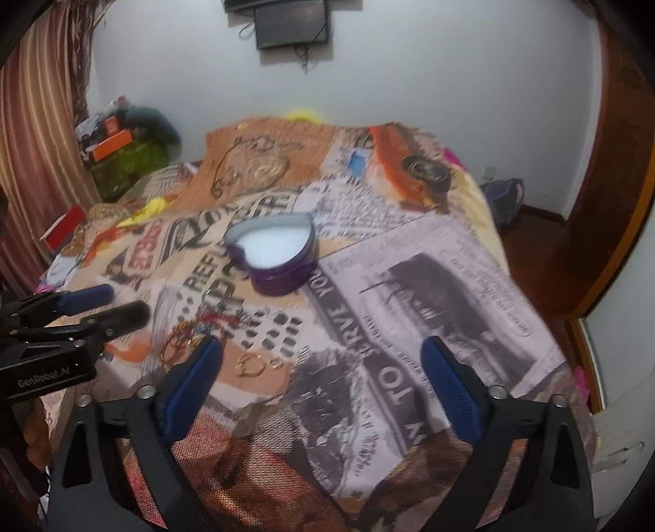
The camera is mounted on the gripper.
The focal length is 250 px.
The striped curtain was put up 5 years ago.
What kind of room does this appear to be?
A bedroom
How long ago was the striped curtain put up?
5 years ago
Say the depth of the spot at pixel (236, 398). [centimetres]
14
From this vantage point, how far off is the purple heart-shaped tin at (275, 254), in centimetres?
24
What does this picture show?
A robot's dark gripper with blue pads reaches over a bed with a printed cover, on which a purple heart-shaped container and some jewellery lie.
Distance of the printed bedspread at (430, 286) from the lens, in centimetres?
22
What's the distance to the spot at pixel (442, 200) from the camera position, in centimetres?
54
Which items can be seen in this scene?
Heart-shaped container, jewellery, printed bedspread, striped curtain, robot gripper
